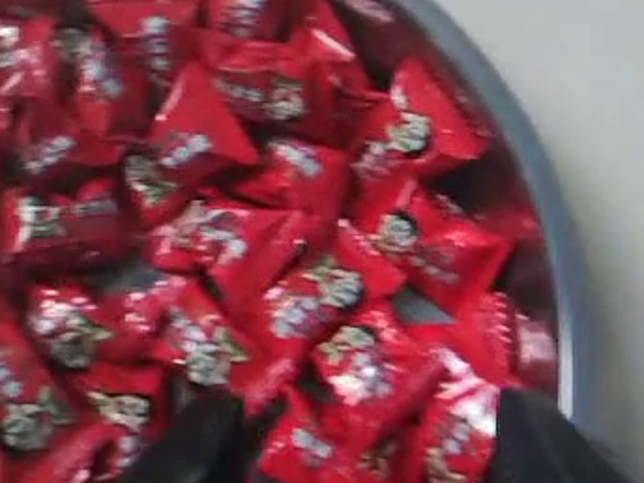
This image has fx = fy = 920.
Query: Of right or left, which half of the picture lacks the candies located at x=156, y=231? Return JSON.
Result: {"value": "right"}
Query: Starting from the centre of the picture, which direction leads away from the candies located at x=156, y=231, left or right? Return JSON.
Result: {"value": "right"}
